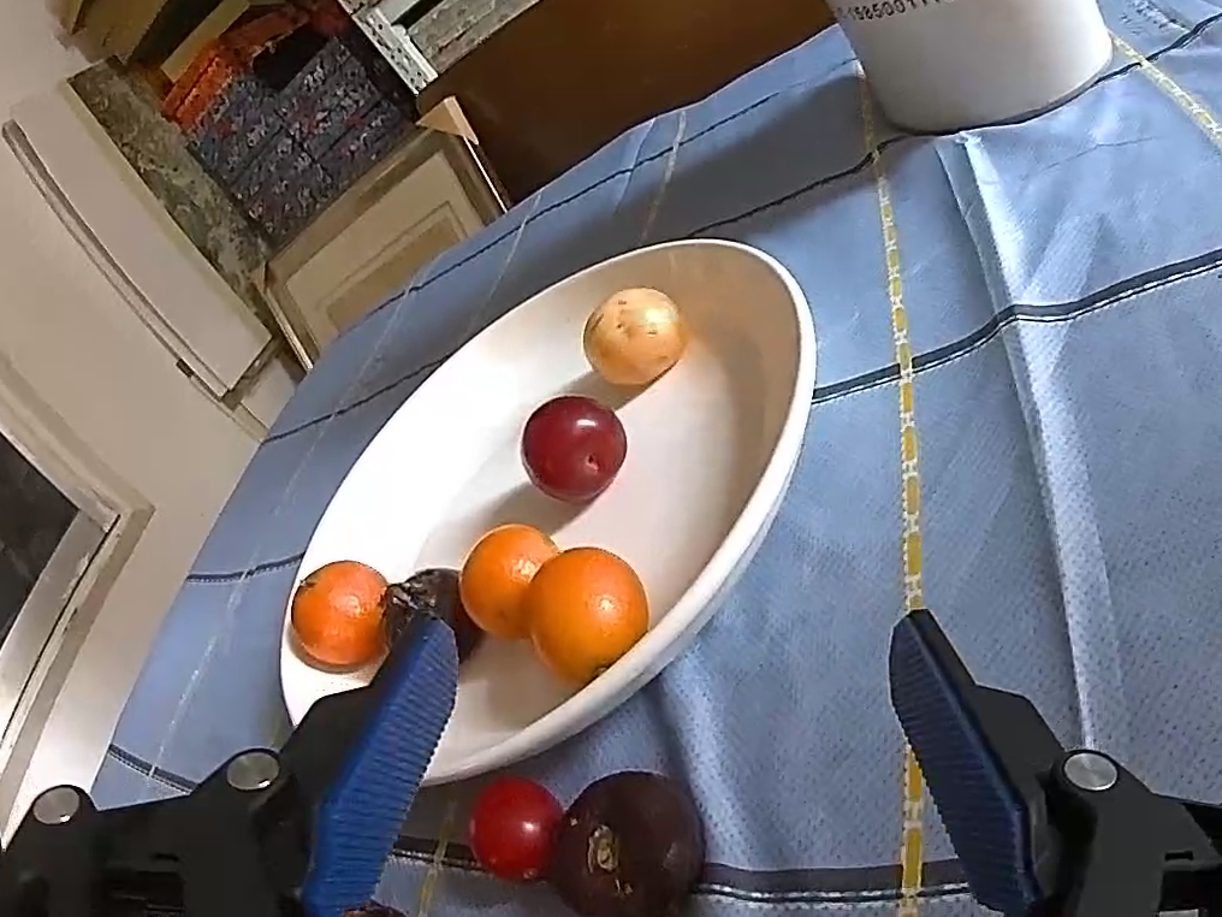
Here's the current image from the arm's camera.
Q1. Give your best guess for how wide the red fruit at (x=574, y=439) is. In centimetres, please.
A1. Looks like 3.7 cm.

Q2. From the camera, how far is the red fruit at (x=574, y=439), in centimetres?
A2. Close to 26.0 cm.

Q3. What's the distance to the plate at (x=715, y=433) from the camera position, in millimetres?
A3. It's roughly 267 mm from the lens.

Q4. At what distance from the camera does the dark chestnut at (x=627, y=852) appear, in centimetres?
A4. Its depth is about 15.6 cm.

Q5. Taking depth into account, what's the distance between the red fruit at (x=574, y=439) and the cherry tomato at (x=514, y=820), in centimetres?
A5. roughly 13.2 cm

